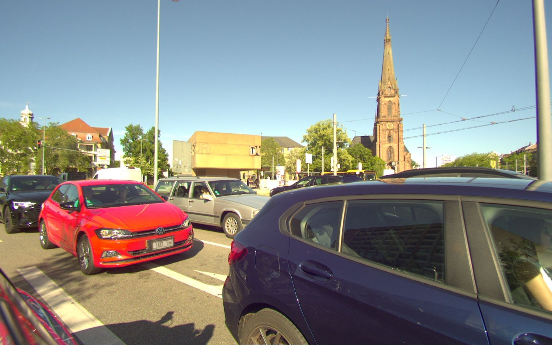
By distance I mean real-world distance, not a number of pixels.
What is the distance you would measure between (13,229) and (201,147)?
100.0 ft

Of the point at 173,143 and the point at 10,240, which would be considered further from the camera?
the point at 173,143

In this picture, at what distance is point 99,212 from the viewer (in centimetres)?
449

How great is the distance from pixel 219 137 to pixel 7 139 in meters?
78.4

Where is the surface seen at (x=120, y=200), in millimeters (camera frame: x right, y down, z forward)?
(-3209, 599, 6071)

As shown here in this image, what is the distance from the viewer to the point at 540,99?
6657mm

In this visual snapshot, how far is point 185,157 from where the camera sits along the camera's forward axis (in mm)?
15214

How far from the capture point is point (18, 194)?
29.3 ft

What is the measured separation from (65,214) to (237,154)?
34.8 metres

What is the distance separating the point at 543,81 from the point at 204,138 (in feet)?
115

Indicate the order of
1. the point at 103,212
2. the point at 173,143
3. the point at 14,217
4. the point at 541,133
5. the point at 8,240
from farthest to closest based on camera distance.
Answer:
the point at 173,143 > the point at 14,217 > the point at 8,240 > the point at 541,133 > the point at 103,212

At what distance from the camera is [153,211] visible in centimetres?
488

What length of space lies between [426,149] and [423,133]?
5.51ft

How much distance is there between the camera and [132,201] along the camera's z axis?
6188 mm

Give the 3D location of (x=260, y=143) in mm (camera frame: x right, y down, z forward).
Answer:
(-1630, -3915, 40959)

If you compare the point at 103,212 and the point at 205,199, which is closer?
the point at 103,212

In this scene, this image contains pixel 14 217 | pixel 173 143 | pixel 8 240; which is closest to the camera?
pixel 8 240

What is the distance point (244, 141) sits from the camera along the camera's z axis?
4001cm

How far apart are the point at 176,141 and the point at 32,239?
825cm

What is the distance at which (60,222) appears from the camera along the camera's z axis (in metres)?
5.02

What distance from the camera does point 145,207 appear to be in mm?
4999

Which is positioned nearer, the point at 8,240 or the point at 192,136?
the point at 8,240

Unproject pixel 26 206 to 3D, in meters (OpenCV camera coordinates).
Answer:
(-6.57, 0.90, 7.68)
